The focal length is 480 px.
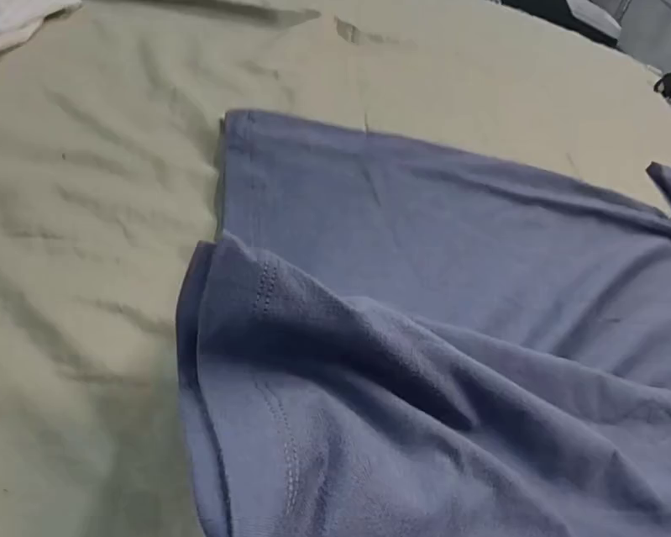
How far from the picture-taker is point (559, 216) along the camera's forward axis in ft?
1.111

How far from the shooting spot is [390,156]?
1.081 ft

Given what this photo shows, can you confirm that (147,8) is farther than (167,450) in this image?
Yes

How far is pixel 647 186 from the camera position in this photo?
45.4 centimetres

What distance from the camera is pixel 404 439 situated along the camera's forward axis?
6.76 inches

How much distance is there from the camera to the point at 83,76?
346mm

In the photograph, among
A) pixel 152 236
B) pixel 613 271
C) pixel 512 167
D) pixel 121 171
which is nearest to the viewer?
pixel 152 236

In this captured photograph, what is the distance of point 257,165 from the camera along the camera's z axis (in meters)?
0.295

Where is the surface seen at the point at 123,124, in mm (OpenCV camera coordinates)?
(-144, -107, 306)

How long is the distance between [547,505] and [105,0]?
0.634 m

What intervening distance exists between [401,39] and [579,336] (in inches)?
15.36

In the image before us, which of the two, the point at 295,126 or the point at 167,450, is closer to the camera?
the point at 167,450

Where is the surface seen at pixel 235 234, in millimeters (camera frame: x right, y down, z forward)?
(-53, -19, 253)

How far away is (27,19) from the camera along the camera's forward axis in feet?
1.289

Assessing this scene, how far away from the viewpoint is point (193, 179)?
0.917 ft

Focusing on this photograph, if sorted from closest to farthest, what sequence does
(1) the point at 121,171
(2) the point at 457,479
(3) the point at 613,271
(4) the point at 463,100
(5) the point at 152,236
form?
(2) the point at 457,479 < (5) the point at 152,236 < (1) the point at 121,171 < (3) the point at 613,271 < (4) the point at 463,100

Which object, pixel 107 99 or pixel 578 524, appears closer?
pixel 578 524

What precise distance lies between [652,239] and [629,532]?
0.266 metres

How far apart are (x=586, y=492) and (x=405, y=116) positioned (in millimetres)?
305

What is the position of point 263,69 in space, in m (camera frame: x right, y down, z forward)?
(-0.057, -0.175, 0.392)

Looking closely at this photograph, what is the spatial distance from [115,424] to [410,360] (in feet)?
0.406

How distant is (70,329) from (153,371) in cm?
4.8

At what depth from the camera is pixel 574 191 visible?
14.23 inches
